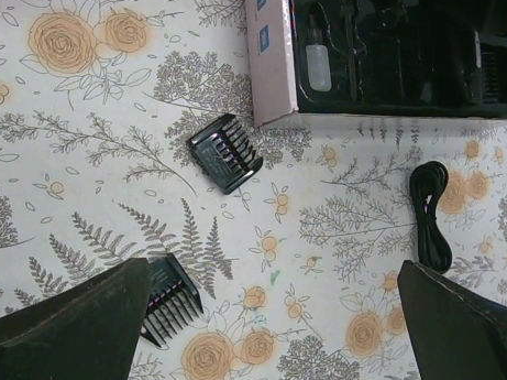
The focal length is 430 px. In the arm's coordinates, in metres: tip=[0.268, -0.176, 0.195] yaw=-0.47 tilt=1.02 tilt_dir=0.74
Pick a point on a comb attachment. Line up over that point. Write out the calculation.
Comb attachment: at (224, 152)
Going straight down, the gripper lands at: (151, 251)
Offset right in the image ≈ 0.048 m
Offset up in the image ≈ 0.073 m
Image right, in the arm's axes = (cos(yaw), sin(yaw)) = (cos(-0.47), sin(-0.47)) = (0.892, -0.453)
Image up, in the arm's axes = (-sin(yaw), cos(yaw)) = (0.453, 0.892)
Move = offset right × image right + offset up × image up = 0.048 × (0.892, -0.453) + 0.073 × (0.453, 0.892) = (0.076, 0.043) m
Goal = tip + move = (0.268, -0.176) + (0.076, 0.043) = (0.344, -0.133) m
Length of the move = √(0.076² + 0.043²) = 0.087 m
Lined up before moving (within 0.02 m)? 0.087 ≥ 0.02, so no
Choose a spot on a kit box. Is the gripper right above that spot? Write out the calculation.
Kit box: at (271, 60)
Going straight down, the gripper lands at: (151, 251)
Offset right in the image ≈ 0.068 m
Offset up in the image ≈ 0.133 m
Image right, in the arm's axes = (cos(yaw), sin(yaw)) = (cos(-0.47), sin(-0.47)) = (0.892, -0.453)
Image up, in the arm's axes = (-sin(yaw), cos(yaw)) = (0.453, 0.892)
Move = offset right × image right + offset up × image up = 0.068 × (0.892, -0.453) + 0.133 × (0.453, 0.892) = (0.121, 0.088) m
Goal = tip + move = (0.268, -0.176) + (0.121, 0.088) = (0.389, -0.088) m
Length of the move = √(0.121² + 0.088²) = 0.150 m
Lined up (within 0.02 m)? 0.150 ≥ 0.02, so no
